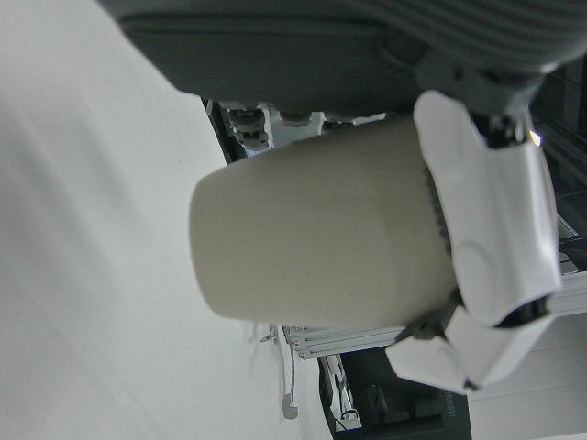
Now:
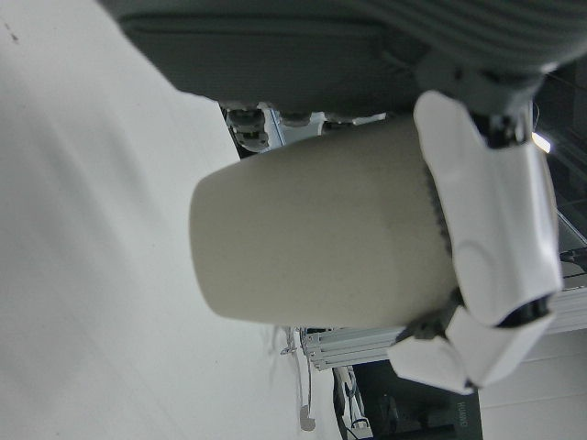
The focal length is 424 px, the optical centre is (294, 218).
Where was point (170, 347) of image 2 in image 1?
[137, 330]
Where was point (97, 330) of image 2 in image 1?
[55, 309]
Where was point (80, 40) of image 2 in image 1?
[40, 16]
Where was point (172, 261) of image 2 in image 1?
[142, 244]
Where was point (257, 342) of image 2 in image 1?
[236, 329]
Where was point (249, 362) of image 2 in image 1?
[226, 348]
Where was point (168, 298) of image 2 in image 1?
[136, 280]
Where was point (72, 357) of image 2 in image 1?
[26, 335]
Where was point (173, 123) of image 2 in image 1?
[145, 106]
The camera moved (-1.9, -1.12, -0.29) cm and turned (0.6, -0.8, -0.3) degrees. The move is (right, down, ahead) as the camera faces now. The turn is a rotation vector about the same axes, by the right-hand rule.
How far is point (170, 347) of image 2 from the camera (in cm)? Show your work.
In image 1: (137, 330)
Lens distortion: small
Without the rotation = (137, 330) rotated by (-0.6, 0.8, 0.3) degrees = (143, 333)
Disparity in x = 143 - 170 = -27 px
Pixels from centre = 143 - 294 = -151 px
Depth = (focal length · move right - pixels from centre · move ahead) / disparity = (424 · (-1.9) - (-151) · (-0.29)) / (-27) = (-805.6 - 43.79) / (-27) = -849.39 / (-27) = 31.5 cm
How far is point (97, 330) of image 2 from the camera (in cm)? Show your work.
In image 1: (55, 309)
Lens distortion: small
Without the rotation = (55, 309) rotated by (-0.6, 0.8, 0.3) degrees = (62, 312)
Disparity in x = 62 - 97 = -35 px
Pixels from centre = 62 - 294 = -232 px
Depth = (focal length · move right - pixels from centre · move ahead) / disparity = (424 · (-1.9) - (-232) · (-0.29)) / (-35) = (-805.6 - 67.28) / (-35) = -872.88 / (-35) = 24.9 cm
